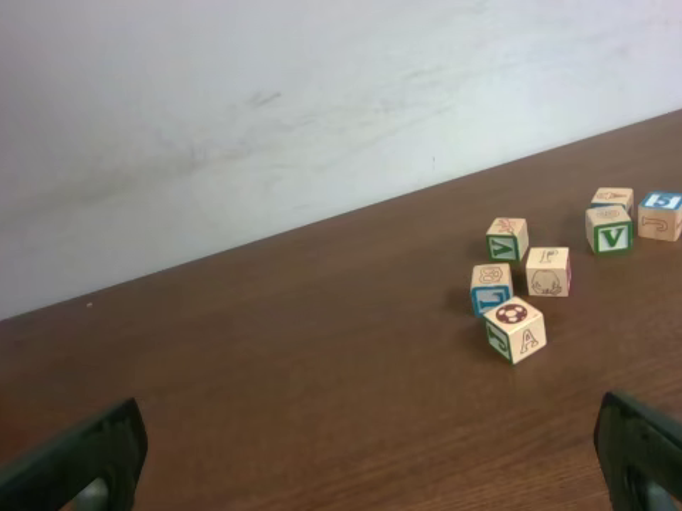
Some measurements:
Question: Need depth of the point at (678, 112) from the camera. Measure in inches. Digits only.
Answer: 23.5

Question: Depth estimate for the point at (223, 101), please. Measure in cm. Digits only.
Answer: 56.2

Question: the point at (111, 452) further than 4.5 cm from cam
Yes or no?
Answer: yes

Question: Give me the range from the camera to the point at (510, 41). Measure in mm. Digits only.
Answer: 549

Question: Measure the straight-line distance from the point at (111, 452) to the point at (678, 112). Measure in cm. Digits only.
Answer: 75.5

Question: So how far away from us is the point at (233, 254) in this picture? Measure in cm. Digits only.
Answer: 63.3

